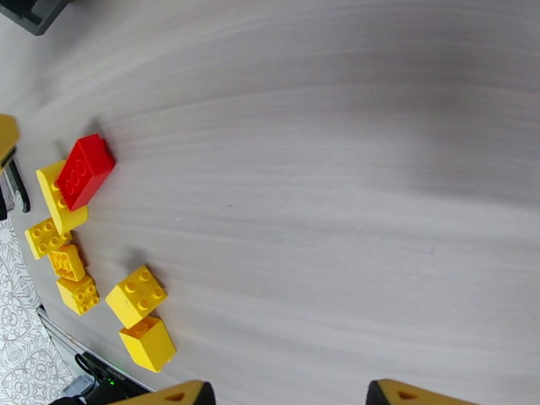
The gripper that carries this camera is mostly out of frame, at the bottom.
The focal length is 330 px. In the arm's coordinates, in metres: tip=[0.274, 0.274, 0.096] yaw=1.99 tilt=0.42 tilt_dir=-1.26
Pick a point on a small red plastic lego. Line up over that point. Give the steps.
Small red plastic lego: pixel (90, 163)
Where the gripper would land: (370, 266)
Gap right in the picture ≈ -0.182 m
Gap up in the picture ≈ 0.048 m
Picture right, in the arm's axes = (cos(yaw), sin(yaw)) = (cos(1.99), sin(1.99)) = (-0.407, 0.913)
Picture up, in the arm's axes = (-sin(yaw), cos(yaw)) = (-0.913, -0.407)
Move = gap right * picture right + gap up * picture up = -0.182 * (-0.407, 0.913) + 0.048 * (-0.913, -0.407) = (0.030, -0.186) m
Target = tip + move = (0.274, 0.274) + (0.030, -0.186) = (0.304, 0.088) m
Distance to move = sqrt(0.030^2 + (-0.186)^2) = 0.188 m
Lined up before moving (within 0.02 m)? 0.188 >= 0.02, so no
